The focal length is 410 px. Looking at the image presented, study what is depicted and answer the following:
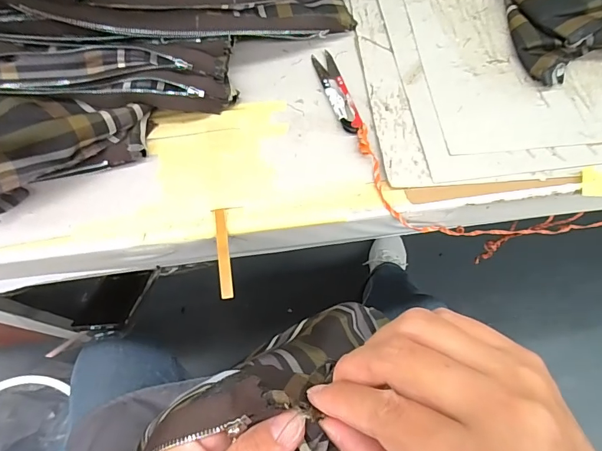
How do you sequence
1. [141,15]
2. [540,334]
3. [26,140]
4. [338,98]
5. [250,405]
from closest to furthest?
[250,405] < [26,140] < [141,15] < [338,98] < [540,334]

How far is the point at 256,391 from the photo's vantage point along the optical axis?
0.186 m

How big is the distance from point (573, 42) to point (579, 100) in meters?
0.058

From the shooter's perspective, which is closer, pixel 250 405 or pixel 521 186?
pixel 250 405

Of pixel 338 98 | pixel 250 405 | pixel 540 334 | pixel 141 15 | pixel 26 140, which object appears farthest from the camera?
pixel 540 334

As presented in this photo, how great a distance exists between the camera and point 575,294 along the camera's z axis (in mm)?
1075

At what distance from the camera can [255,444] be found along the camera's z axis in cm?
18.3

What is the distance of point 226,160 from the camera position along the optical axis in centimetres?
38.4

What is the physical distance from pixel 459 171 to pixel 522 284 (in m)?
0.832

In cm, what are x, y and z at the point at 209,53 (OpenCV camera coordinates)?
(-8.6, -16.1, 38.6)

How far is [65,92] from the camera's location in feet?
1.186

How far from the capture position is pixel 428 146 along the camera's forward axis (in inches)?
15.52

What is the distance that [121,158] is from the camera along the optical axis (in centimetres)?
36.9

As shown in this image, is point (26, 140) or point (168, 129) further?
point (168, 129)

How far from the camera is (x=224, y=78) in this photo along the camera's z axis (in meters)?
0.387

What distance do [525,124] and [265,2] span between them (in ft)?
0.917

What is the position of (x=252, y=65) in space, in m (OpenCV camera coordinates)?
(-0.050, -0.165, 0.426)

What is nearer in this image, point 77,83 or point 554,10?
point 77,83

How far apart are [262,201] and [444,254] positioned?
33.60 inches

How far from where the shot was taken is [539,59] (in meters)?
0.423

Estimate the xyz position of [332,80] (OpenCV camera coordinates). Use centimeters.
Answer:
(3.2, -14.7, 41.8)

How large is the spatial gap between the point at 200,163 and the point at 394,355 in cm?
27.7

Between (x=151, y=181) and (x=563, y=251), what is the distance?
106.7 cm
